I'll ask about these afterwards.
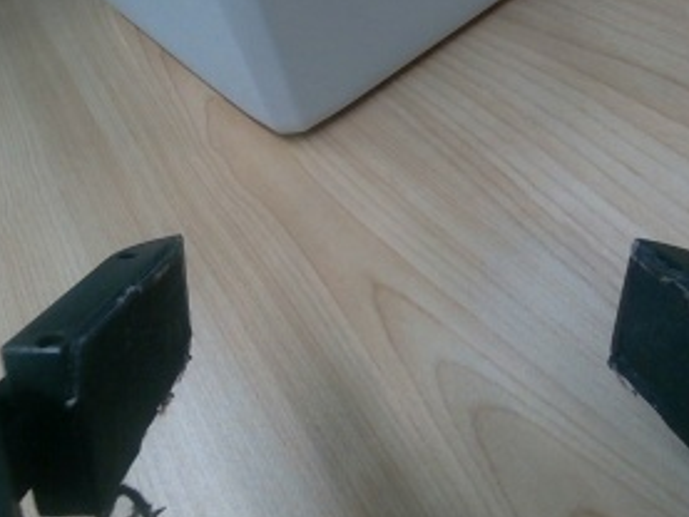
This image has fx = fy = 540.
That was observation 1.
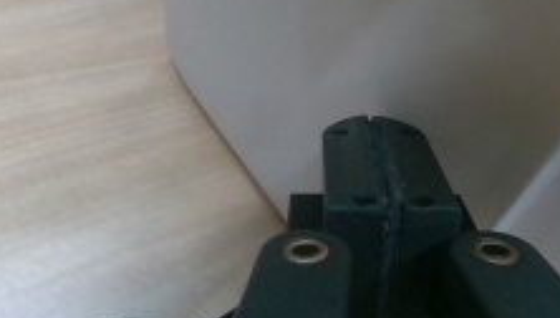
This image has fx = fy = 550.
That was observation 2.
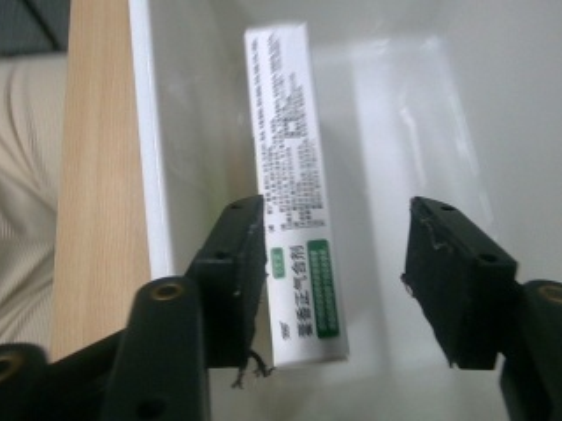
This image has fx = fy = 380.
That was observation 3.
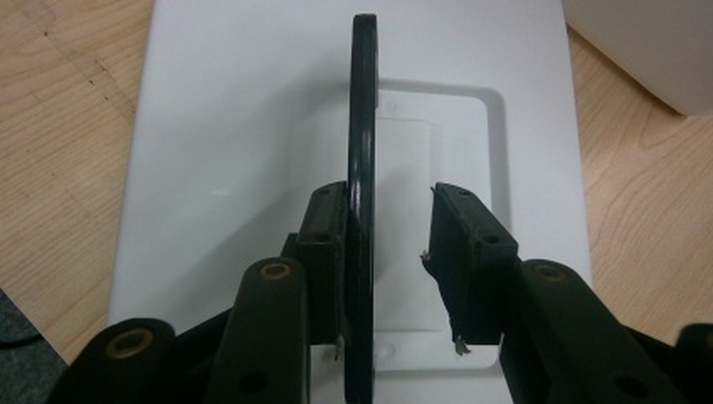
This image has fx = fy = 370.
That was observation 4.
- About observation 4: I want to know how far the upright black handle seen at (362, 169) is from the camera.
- 9.8 cm
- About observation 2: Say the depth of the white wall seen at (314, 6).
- 11.0 cm
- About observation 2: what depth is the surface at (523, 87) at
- 7.9 cm
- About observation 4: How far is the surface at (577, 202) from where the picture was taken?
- 15.4 cm
